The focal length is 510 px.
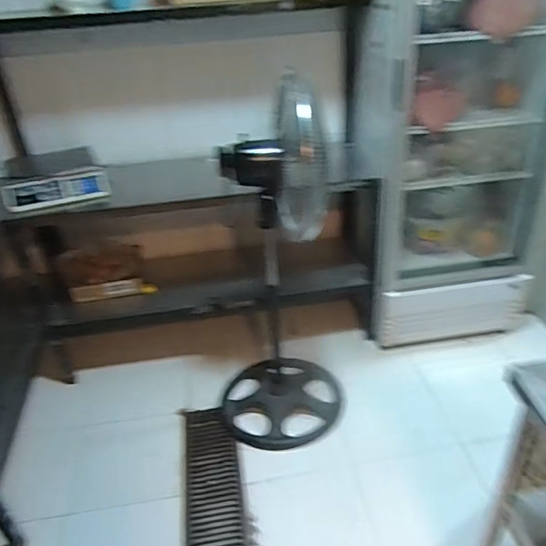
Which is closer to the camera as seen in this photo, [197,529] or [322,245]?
[197,529]

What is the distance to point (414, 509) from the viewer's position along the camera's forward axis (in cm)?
157.3

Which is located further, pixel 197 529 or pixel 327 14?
pixel 327 14

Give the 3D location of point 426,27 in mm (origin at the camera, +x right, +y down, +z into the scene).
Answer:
(551, -865, 1925)

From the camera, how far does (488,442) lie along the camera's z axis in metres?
1.73

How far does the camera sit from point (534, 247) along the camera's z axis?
2140 mm

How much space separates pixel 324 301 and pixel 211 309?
0.56m

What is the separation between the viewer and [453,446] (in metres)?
1.76

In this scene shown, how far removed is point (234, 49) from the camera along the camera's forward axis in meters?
2.06

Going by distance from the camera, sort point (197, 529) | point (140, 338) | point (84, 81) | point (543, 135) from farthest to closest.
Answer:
point (140, 338)
point (84, 81)
point (543, 135)
point (197, 529)

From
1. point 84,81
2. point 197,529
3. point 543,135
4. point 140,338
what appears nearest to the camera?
point 197,529

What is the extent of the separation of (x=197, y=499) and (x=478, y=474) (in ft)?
3.14

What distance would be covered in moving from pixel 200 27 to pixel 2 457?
164.8 centimetres

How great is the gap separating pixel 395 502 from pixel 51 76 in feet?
6.56

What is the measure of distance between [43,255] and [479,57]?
1987 millimetres

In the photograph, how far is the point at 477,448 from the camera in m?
1.73

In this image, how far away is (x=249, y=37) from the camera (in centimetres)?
202.4

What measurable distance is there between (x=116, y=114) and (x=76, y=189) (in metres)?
0.45

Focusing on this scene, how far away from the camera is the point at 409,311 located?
213.9 cm

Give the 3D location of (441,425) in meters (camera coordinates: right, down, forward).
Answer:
(0.632, 0.575, 1.848)

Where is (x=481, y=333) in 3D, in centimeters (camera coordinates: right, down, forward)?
(95.8, 28.4, 229.6)

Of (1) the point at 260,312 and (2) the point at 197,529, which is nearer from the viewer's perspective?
(2) the point at 197,529

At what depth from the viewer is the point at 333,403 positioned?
196.6cm
